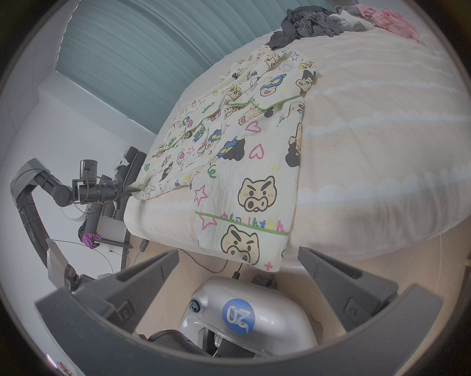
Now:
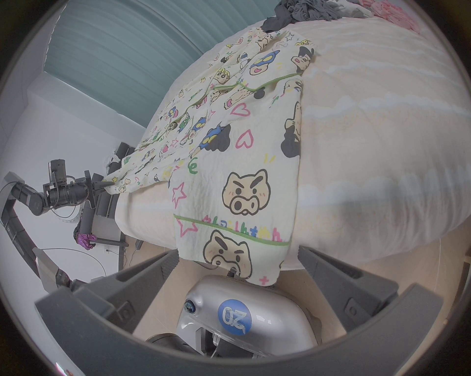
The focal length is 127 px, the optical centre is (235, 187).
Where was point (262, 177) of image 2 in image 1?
[270, 182]
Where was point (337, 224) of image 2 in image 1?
[327, 217]
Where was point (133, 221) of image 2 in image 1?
[145, 221]
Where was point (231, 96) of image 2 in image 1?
[245, 114]
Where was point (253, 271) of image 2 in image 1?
[260, 257]
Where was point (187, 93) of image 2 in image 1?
[200, 104]
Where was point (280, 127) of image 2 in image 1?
[285, 143]
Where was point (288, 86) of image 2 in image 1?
[292, 108]
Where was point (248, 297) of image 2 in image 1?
[252, 297]
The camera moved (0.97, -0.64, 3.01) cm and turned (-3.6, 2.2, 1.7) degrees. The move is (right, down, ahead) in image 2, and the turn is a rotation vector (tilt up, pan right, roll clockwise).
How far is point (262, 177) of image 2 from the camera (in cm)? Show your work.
Match in image 1: (270, 182)
Lens distortion: small
With the camera's turn undone = (270, 182) rotated by (3.6, -2.2, -1.7) degrees = (265, 173)
Disparity in y = 173 - 177 = -4 px, too small to triangulate
Depth ~ 10.2 cm
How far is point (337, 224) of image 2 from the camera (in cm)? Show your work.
Match in image 1: (327, 217)
Lens distortion: too large to triangulate
Depth ~ 6.7 cm
